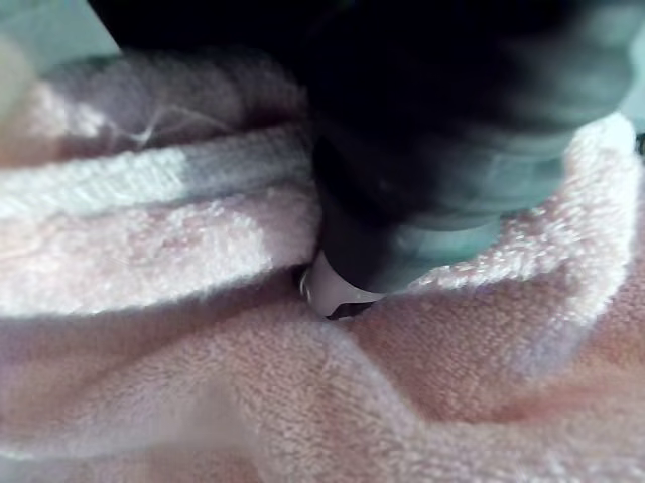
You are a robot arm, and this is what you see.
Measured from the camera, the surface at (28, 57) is 0.10 metres away.
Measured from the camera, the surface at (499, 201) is 0.07 metres away.
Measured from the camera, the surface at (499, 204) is 0.07 metres away.
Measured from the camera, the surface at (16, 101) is 0.09 metres away.
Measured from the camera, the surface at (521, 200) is 0.07 metres away.
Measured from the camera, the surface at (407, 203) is 0.07 metres away.
